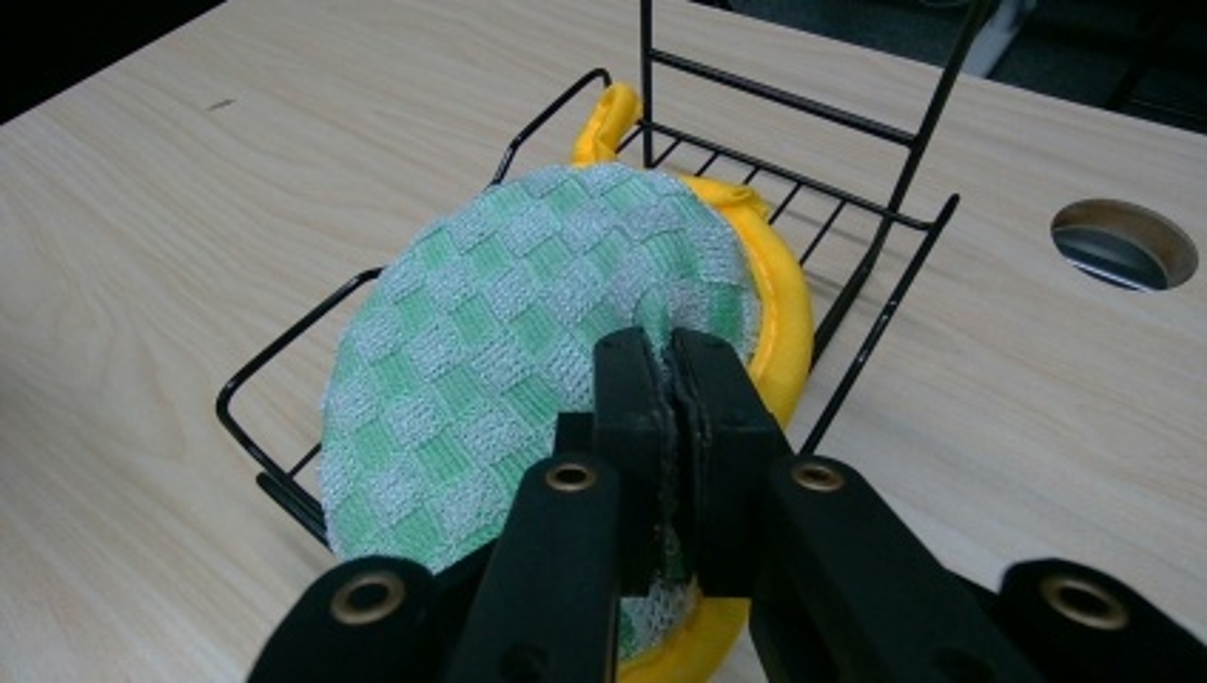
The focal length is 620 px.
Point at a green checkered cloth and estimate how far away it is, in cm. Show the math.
Position in the image: (587, 251)
Edge pixels: (323, 480), (705, 208)
Size in the image = sqrt((705 - 323)**2 + (480 - 208)**2) = 469 px
Physical size ~ 9.6 cm
Depth = focal length * physical size / size in the image = 620 * 9.6 / 469 = 12.7 cm
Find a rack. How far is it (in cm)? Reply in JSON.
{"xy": [283, 482], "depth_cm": 17.7}
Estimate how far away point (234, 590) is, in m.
0.200
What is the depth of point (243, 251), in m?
0.290
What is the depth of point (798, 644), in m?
0.067
